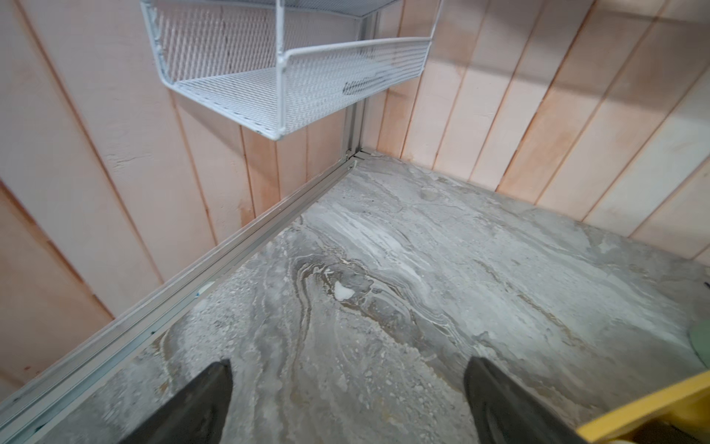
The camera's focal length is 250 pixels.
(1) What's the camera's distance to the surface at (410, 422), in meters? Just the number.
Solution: 0.171
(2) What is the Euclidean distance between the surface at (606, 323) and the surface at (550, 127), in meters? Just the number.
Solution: 0.256
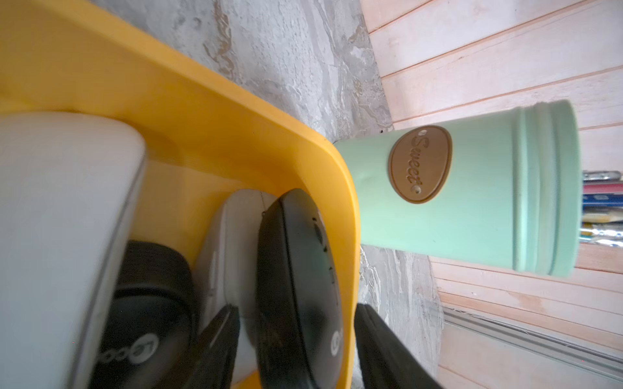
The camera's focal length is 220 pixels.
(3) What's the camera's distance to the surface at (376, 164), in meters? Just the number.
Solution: 0.178
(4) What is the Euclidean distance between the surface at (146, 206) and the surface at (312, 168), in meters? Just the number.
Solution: 0.086
